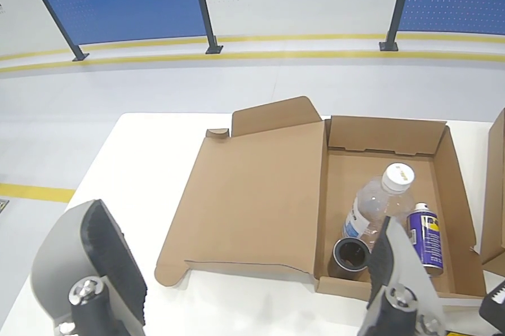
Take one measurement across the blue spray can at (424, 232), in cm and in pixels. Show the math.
Physical size ≈ 11.7 cm
Edges: (419, 202), (431, 275)
Apparent size = √((431 − 419)² + (275 − 202)²) = 74 px
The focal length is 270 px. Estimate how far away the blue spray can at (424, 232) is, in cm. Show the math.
Depth = focal length × physical size ÷ apparent size = 270 × 11.7 ÷ 74 = 42.7 cm
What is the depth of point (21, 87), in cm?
256.7
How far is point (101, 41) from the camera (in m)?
2.64
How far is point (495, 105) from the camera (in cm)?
163.3
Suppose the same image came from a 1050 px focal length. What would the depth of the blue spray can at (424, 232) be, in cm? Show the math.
Depth = focal length × physical size ÷ apparent size = 1050 × 11.7 ÷ 74 = 166.0 cm
